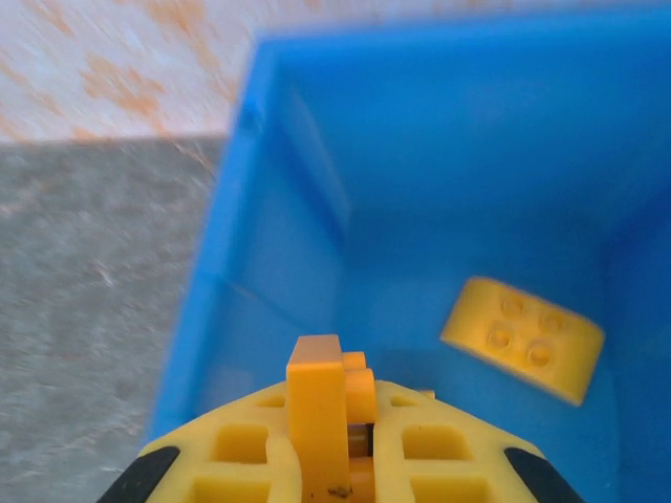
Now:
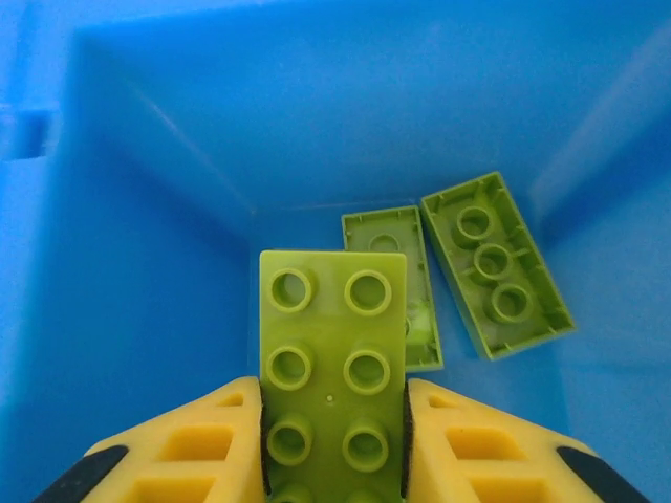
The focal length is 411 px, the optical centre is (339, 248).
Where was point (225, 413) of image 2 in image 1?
on the gripper
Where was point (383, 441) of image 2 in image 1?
moved
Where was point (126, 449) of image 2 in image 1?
on the gripper
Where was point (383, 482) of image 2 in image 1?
moved
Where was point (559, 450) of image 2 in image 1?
on the gripper
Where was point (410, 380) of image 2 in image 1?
on the gripper
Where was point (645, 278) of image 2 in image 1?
out of view
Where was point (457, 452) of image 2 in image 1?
on the gripper
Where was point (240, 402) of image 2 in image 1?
on the gripper
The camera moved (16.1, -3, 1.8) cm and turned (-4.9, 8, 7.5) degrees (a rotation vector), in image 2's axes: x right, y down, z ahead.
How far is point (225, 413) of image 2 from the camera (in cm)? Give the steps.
Match in image 1: it moves with the camera, so can't triangulate
Depth by eye ≈ 7.4 cm
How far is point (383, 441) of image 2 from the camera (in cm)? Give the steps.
Match in image 1: it moved, so can't triangulate
Depth by eye ≈ 7.9 cm
